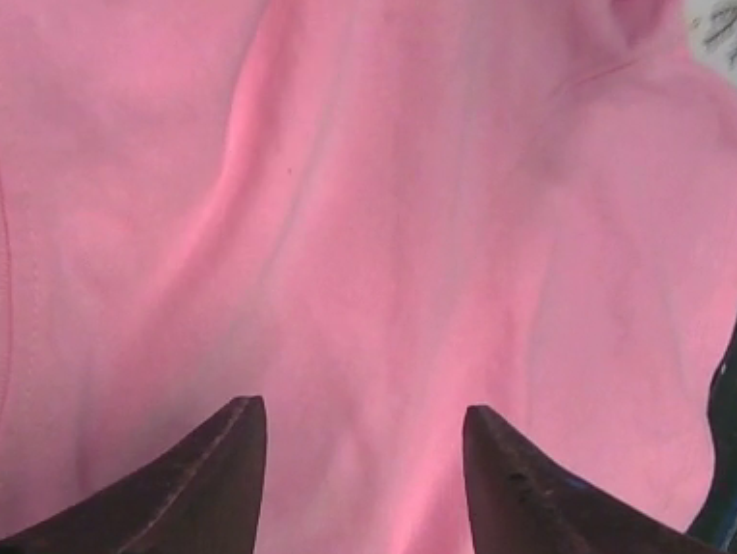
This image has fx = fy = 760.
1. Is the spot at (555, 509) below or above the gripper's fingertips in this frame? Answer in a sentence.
The spot at (555, 509) appears below the gripper's fingertips in the frame.
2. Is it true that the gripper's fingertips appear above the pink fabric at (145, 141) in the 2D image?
No.
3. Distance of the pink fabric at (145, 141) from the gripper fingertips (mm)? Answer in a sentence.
The fingertips are 71 mm from the pink fabric at (145, 141).
